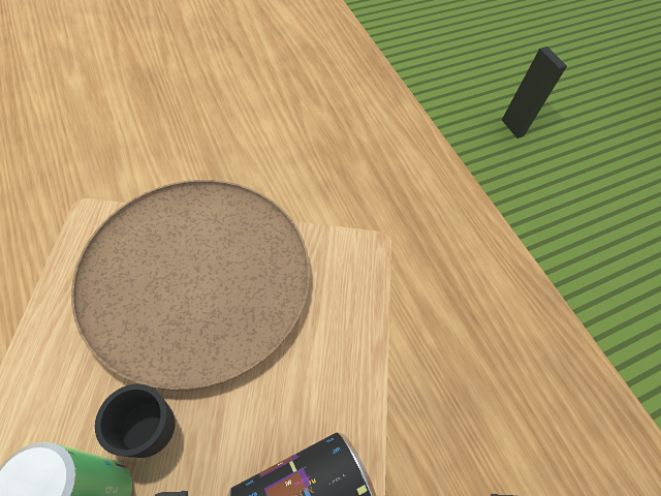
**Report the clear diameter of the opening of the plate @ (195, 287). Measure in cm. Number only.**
25.1

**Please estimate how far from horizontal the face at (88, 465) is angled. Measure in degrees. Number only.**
90

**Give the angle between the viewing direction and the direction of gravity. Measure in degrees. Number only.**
30

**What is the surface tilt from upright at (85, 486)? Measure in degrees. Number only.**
0

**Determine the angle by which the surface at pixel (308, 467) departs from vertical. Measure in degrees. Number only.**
56

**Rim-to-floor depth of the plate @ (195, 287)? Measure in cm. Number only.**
1.6

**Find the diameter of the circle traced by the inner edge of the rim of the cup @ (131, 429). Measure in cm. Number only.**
5.0

